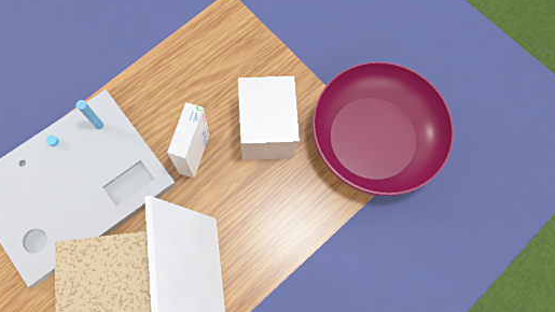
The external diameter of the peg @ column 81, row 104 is 1.0 cm.
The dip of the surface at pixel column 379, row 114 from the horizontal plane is 0 deg.
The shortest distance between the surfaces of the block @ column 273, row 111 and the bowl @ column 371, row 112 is 1.9 cm.
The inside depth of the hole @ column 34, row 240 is 0.7 cm.
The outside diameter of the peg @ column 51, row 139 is 1.1 cm.
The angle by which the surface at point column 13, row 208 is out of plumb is 90 deg.
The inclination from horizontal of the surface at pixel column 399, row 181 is 40 deg.
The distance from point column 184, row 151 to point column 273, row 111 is 10.0 cm.
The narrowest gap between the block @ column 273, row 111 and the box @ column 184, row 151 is 3.5 cm.
